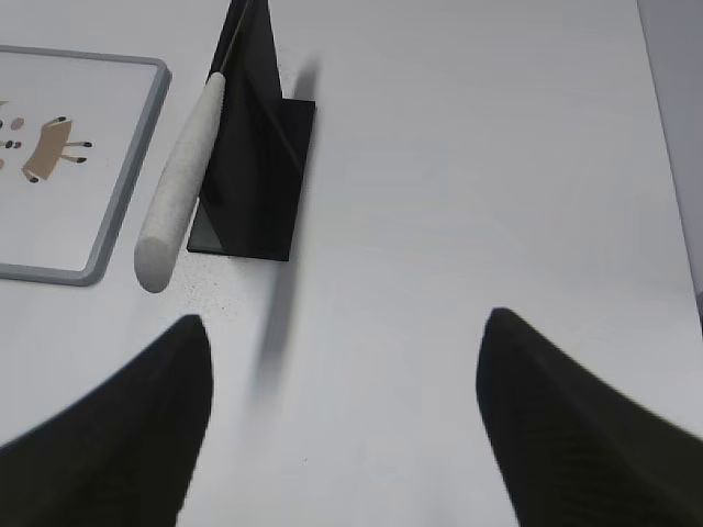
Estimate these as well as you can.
Point (218, 325) and point (23, 86): which is further from the camera?
Point (23, 86).
Looking at this photo, what's the depth of point (640, 355)?
It's 382 millimeters away.
How far away from the viewer does point (246, 44) sit?
It's 345 millimeters away.
Of the two, point (666, 404) and point (136, 503), which one is farther back?
Point (666, 404) sits farther back.
Point (666, 450) — depth?
Roughly 70 millimeters.
How long would a straight line from point (666, 450) to point (136, 503) be?
Somewhere around 75 millimeters.
